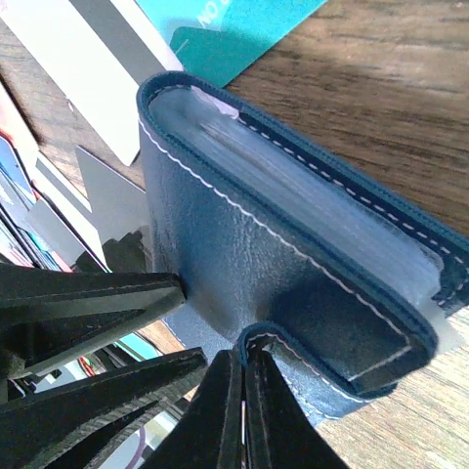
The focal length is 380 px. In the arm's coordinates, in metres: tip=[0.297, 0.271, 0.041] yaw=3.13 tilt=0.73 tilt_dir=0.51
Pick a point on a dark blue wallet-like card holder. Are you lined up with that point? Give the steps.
Dark blue wallet-like card holder: pixel (303, 261)
Where the gripper would land, going straight down: (304, 298)
Error right in the picture ≈ 0.008 m
Error up in the picture ≈ 0.039 m
Picture right, in the arm's axes = (cos(yaw), sin(yaw)) = (cos(3.13), sin(3.13)) = (-1.000, 0.012)
Picture up, in the arm's axes = (-sin(yaw), cos(yaw)) = (-0.012, -1.000)
Move = error right × picture right + error up × picture up = 0.008 × (-1.000, 0.012) + 0.039 × (-0.012, -1.000) = (-0.008, -0.039) m
Goal = tip + move = (0.297, 0.271) + (-0.008, -0.039) = (0.289, 0.232) m
Length of the move = √((-0.008)² + (-0.039)²) = 0.040 m
Lined up (within 0.02 m)? 0.040 ≥ 0.02, so no
